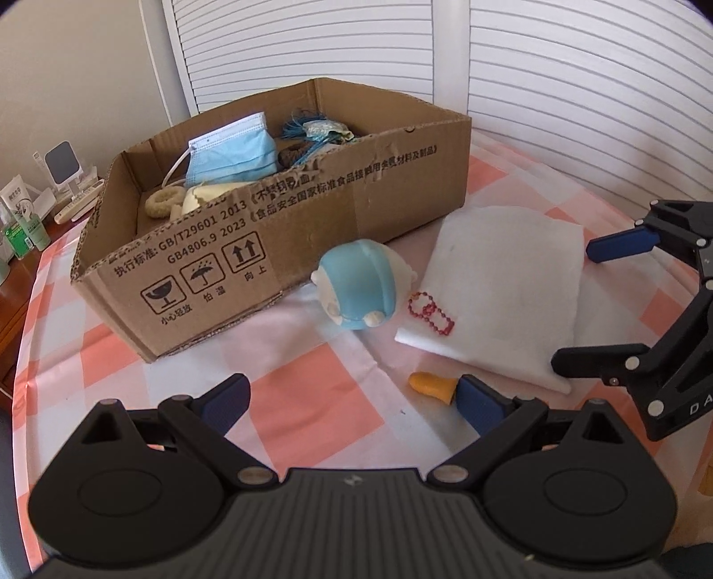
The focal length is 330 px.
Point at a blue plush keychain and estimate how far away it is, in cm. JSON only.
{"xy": [363, 290], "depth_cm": 15.4}
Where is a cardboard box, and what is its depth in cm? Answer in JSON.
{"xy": [276, 250], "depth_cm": 17.5}
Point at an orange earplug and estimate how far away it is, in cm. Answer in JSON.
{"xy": [430, 386], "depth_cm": 14.8}
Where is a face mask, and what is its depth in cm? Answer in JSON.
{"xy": [232, 156], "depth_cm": 26.0}
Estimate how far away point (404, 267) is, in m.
0.17
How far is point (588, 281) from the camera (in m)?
0.18
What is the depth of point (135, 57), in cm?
57.2
